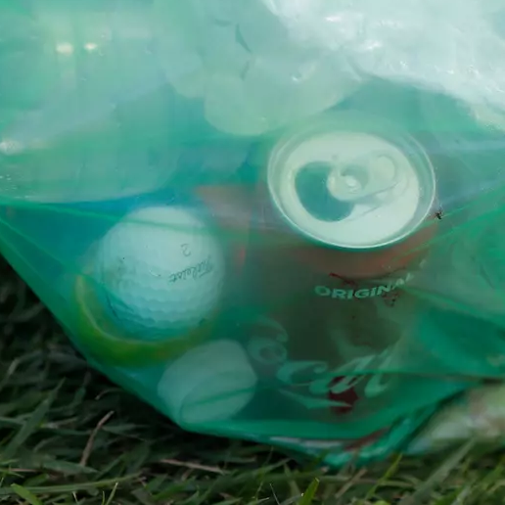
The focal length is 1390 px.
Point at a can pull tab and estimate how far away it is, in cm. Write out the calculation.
Pixel: (363, 177)
Edge pixels: (327, 188), (397, 167)
Size in the image = √((397 - 327)² + (188 - 167)²) = 73 px
Actual size ≈ 2.4 cm
Depth = focal length × actual size / size in the image = 1390 × 2.4 / 73 = 45.7 cm
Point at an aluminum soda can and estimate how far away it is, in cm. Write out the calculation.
Pixel: (340, 260)
Edge pixels: (322, 419), (357, 116)
Size in the image = √((357 - 322)² + (419 - 116)²) = 305 px
Actual size ≈ 9.8 cm
Depth = focal length × actual size / size in the image = 1390 × 9.8 / 305 = 44.7 cm
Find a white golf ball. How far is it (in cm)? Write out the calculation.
Pixel: (160, 272)
Edge pixels: (137, 337), (183, 208)
Size in the image = √((183 - 137)² + (337 - 208)²) = 137 px
Actual size ≈ 4.4 cm
Depth = focal length × actual size / size in the image = 1390 × 4.4 / 137 = 44.6 cm
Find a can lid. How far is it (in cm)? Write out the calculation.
Pixel: (350, 184)
Edge pixels: (268, 174), (435, 196)
Size in the image = √((435 - 268)² + (196 - 174)²) = 168 px
Actual size ≈ 5.4 cm
Depth = focal length × actual size / size in the image = 1390 × 5.4 / 168 = 44.7 cm
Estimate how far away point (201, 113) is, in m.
0.447
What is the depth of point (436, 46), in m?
0.451
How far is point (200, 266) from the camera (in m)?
0.449
